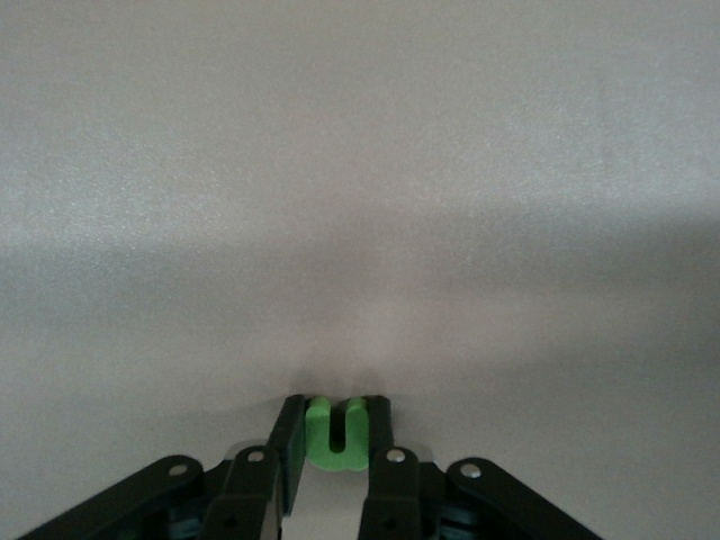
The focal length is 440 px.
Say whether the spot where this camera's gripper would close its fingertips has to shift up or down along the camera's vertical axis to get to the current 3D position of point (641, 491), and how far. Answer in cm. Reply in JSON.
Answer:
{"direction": "down", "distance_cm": 1.8}

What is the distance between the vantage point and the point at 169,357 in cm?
15.3

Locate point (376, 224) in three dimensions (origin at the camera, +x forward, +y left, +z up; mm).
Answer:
(149, -4, 17)

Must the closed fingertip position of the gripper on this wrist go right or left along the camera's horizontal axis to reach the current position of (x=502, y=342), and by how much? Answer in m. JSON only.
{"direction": "right", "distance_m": 0.059}

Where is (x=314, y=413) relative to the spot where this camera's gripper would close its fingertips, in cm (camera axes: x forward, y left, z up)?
(-1.6, 0.6, 1.5)

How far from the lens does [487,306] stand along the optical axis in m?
0.15

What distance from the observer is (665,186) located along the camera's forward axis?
5.86 inches

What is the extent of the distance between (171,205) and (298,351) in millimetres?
66

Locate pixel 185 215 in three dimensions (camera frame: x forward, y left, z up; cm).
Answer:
(14.8, 6.1, 2.0)

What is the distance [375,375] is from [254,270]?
56 mm

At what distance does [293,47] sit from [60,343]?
0.427 feet

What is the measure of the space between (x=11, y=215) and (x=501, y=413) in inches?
7.25

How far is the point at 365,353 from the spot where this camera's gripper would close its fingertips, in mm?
37

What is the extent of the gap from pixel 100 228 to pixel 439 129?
0.12m

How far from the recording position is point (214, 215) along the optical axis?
148 mm

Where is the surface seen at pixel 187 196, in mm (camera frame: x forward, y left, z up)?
(147, 60, 27)

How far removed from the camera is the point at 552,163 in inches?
5.80

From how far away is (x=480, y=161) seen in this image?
5.79 inches

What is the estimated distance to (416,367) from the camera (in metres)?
0.15

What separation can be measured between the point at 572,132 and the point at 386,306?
0.09 m

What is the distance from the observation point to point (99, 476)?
0.520 feet

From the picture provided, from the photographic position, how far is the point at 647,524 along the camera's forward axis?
0.16m
